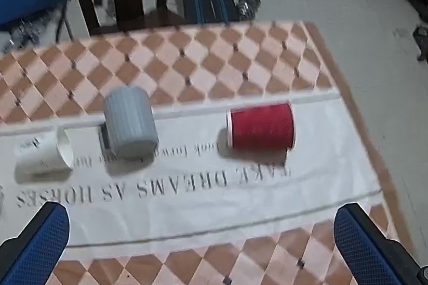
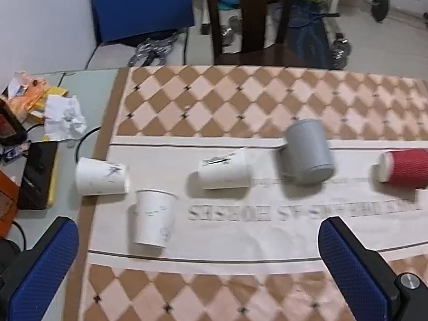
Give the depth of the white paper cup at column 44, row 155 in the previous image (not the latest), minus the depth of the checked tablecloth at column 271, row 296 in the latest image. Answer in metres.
0.062
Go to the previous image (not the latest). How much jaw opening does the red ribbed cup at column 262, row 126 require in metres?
0.110
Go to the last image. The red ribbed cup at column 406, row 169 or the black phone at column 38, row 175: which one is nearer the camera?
red ribbed cup
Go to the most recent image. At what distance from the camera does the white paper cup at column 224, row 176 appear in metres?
0.484
